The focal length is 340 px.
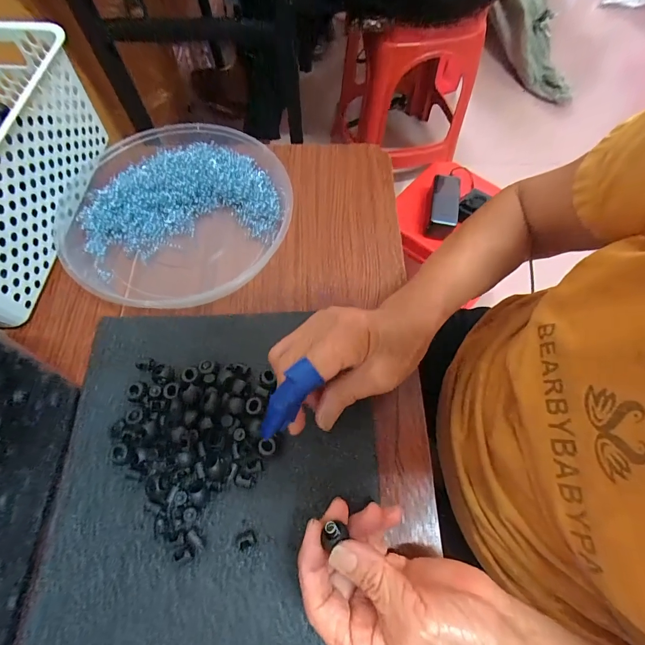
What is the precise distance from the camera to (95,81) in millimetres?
702

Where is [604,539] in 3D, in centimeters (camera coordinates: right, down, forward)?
(17.2, 13.2, 21.0)

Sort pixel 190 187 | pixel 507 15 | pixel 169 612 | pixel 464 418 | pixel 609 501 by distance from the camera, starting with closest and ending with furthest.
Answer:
1. pixel 609 501
2. pixel 169 612
3. pixel 464 418
4. pixel 190 187
5. pixel 507 15

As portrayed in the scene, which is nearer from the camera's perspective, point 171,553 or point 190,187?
point 171,553

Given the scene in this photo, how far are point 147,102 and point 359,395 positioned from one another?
85.8 centimetres

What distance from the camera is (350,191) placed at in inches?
16.21

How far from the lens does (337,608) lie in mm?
195

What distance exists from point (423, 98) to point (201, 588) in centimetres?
135.8

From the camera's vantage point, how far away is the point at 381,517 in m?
0.228

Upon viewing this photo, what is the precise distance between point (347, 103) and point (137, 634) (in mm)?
1258

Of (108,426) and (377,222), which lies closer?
(108,426)

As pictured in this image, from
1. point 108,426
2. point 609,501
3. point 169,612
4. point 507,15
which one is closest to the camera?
point 609,501

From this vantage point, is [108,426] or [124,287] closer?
[108,426]

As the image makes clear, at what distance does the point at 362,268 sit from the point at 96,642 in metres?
0.358

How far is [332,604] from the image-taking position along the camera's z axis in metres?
0.196

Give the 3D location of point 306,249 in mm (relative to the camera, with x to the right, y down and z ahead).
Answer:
(-18, -80, 380)

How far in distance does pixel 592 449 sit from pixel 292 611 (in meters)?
0.227

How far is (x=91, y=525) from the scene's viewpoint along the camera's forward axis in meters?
0.257

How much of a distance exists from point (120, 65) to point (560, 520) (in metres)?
0.964

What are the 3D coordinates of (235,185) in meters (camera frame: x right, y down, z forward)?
(-0.096, -0.152, 0.382)

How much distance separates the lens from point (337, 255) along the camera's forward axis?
37.3cm

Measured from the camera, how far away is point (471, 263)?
289 millimetres

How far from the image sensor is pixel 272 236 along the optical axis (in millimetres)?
378
